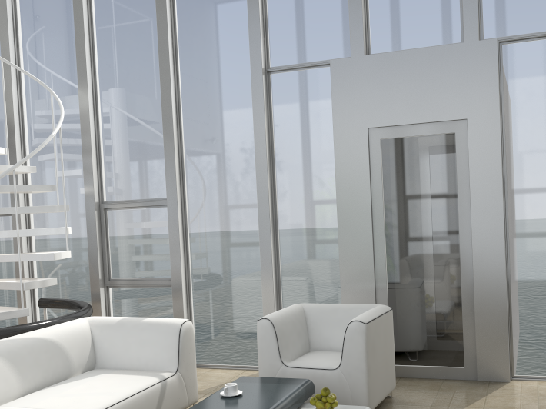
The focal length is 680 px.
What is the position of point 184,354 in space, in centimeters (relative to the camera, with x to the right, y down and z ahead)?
(-62, 105, 474)

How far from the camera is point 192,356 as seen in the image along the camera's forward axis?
4.86 meters

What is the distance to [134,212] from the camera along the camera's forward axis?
6.66m

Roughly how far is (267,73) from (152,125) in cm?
126

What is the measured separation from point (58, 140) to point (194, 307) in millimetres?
2237

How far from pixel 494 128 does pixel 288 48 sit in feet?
6.27

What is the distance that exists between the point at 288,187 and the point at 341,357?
6.54 feet

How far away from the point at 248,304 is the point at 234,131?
1.59 meters

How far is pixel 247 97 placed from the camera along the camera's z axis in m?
6.23

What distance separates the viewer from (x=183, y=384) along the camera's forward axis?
4701mm

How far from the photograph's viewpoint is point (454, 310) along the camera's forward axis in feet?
18.1

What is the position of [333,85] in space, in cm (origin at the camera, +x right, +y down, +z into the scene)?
(51, -100, 583)

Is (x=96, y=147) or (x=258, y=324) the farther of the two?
(x=96, y=147)

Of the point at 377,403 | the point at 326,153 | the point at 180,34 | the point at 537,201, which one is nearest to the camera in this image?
the point at 377,403

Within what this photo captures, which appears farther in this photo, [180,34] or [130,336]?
[180,34]

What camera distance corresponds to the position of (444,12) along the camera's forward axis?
18.4 ft

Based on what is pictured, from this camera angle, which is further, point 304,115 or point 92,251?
point 92,251

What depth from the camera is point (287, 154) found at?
6.10 metres

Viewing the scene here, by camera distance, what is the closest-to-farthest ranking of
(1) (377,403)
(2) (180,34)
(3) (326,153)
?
(1) (377,403), (3) (326,153), (2) (180,34)

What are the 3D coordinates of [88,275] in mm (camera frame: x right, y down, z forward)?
(-1859, 719, 6861)

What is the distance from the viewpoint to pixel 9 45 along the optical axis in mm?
7036

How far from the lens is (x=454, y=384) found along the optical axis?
5.34m

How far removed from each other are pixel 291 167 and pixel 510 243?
1954 mm
